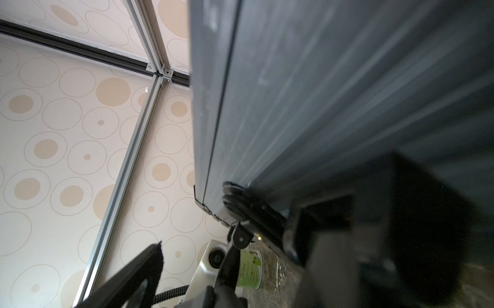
**How far off is the green can at (251, 260) from the hand's fingertips? Reply in plain English.**
The gap from the gripper tips to the green can at (251, 260) is around 14 inches.

